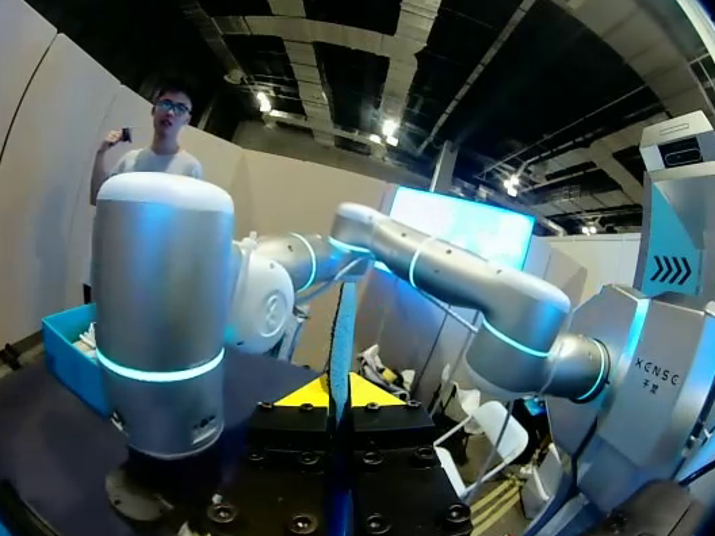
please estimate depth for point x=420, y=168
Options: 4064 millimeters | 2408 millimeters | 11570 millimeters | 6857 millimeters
6857 millimeters
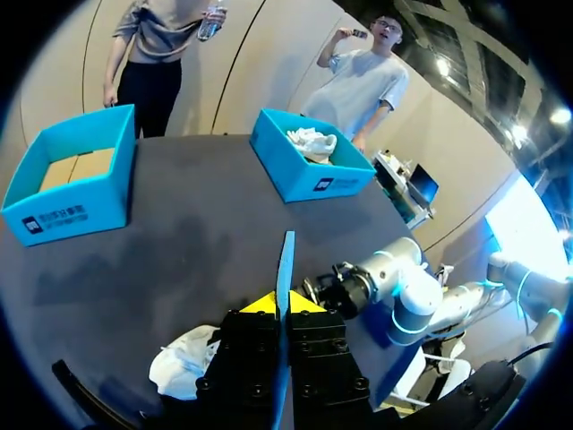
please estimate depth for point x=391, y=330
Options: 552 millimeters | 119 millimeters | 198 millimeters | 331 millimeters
331 millimeters
